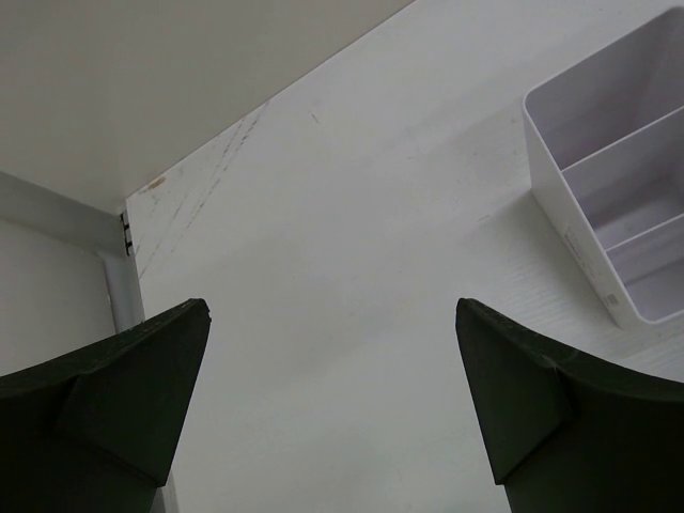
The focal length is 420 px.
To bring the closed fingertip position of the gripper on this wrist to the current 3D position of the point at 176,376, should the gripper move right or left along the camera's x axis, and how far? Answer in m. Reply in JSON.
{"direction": "left", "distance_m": 0.045}

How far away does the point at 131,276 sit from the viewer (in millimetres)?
538

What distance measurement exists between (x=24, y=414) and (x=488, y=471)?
33.3cm

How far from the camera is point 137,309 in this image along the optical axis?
20.34 inches

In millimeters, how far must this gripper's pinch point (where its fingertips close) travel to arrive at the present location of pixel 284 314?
289

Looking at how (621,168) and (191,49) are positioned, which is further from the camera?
(191,49)

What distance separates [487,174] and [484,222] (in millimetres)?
47

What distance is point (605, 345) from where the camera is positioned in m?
0.313

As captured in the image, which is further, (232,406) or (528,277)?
(232,406)

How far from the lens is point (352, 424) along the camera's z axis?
37.4cm

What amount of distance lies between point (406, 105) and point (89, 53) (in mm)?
313

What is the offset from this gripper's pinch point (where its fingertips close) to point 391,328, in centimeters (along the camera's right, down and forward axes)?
(4.8, 4.4, 23.2)

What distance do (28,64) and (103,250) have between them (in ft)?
1.120

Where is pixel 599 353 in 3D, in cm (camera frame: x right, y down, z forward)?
(19.2, 6.9, 31.3)

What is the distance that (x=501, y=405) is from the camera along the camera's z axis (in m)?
0.107

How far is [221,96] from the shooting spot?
488 millimetres

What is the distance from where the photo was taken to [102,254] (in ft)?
2.178

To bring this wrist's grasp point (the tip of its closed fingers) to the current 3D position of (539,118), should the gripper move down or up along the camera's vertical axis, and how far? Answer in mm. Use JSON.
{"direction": "up", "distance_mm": 110}

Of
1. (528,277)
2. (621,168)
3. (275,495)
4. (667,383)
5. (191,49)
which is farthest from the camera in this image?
(191,49)

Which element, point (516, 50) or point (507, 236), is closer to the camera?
point (507, 236)

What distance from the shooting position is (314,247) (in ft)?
1.434

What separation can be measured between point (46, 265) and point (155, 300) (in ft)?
0.602

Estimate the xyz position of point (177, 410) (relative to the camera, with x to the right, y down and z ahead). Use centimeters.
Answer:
(-5.1, 4.5, 12.6)

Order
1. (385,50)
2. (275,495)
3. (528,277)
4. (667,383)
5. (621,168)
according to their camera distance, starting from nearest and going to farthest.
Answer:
(667,383) → (621,168) → (528,277) → (275,495) → (385,50)

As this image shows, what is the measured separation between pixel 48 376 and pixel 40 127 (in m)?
0.476

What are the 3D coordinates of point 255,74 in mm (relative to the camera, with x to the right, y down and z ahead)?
(-102, -216, 477)

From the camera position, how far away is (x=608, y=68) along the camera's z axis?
9.91 inches
